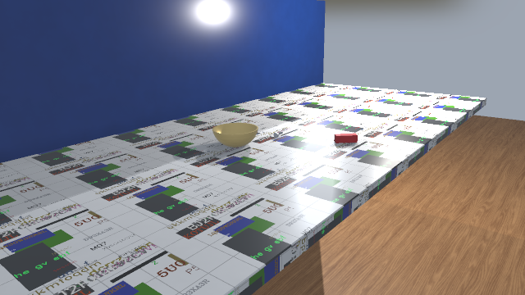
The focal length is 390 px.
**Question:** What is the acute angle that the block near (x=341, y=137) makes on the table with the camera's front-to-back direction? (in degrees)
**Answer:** 87 degrees

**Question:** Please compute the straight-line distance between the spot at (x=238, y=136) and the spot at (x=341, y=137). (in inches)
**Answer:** 10.4 inches

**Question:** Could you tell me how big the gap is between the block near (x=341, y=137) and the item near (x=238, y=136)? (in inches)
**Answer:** 7.8 inches

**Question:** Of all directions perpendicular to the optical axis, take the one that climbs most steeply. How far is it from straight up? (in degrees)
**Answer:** 18 degrees

